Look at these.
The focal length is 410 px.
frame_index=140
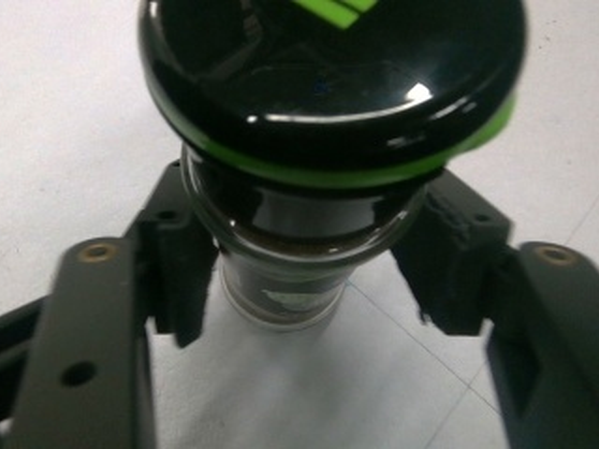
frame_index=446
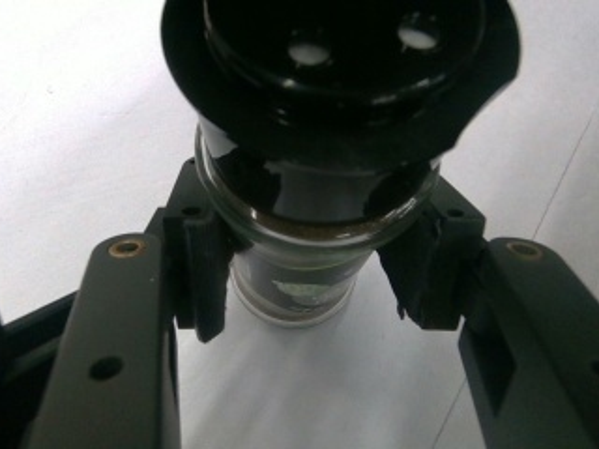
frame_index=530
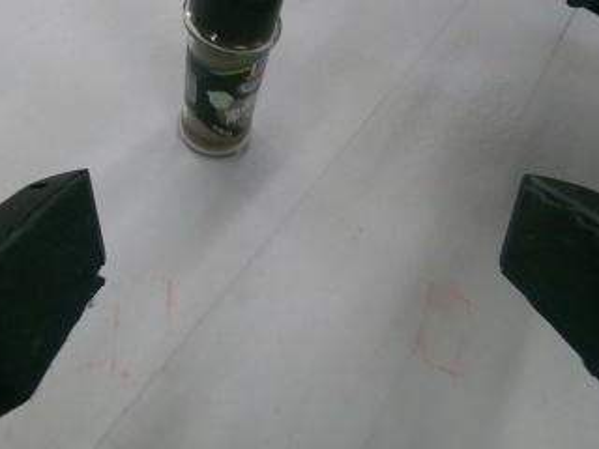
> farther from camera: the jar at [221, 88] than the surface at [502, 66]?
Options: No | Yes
No
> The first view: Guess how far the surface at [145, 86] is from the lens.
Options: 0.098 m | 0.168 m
0.168 m
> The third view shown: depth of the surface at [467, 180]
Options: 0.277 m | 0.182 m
0.277 m
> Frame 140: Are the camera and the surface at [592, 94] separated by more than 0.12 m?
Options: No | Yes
Yes
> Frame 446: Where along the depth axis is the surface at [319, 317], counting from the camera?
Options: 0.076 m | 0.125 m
0.125 m
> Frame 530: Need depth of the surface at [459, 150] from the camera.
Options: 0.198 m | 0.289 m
0.289 m
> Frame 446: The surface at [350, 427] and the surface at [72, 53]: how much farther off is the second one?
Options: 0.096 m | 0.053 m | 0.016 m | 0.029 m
0.053 m
